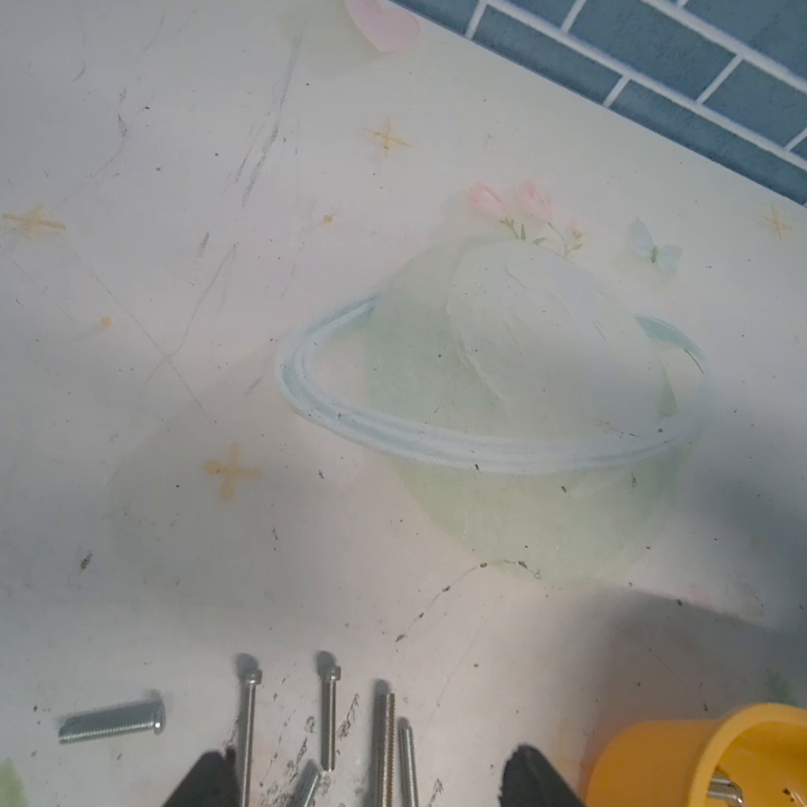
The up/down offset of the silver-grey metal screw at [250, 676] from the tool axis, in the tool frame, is 2.5 in down.
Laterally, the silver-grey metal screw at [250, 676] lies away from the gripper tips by 1.7 in to the left.
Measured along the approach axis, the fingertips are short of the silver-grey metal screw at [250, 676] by 3.0 in.
